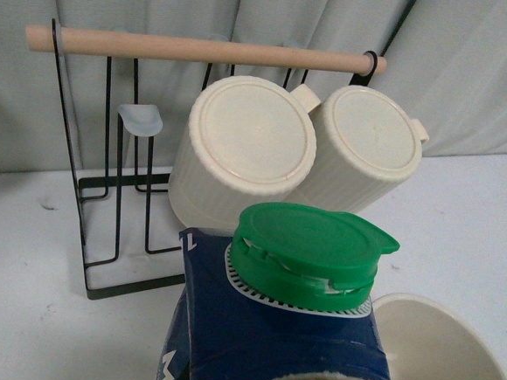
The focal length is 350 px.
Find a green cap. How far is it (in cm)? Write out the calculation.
Location: (309, 258)
Endpoints: (232, 242), (376, 270)
Apparent size = √((376 − 232)² + (270 − 242)²) = 147 px
Physical size ≈ 3.0 cm
Distance from the camera = focal length × physical size ÷ apparent size = 350 × 3.0 ÷ 147 = 7.1 cm
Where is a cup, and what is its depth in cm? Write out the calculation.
Location: (247, 148)
Endpoints: (180, 144), (311, 166)
Apparent size = √((311 − 180)² + (166 − 144)²) = 133 px
Physical size ≈ 7.3 cm
Distance from the camera = focal length × physical size ÷ apparent size = 350 × 7.3 ÷ 133 = 19.2 cm
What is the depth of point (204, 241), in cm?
8.4
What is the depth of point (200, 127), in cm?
18.2
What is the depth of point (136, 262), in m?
0.298
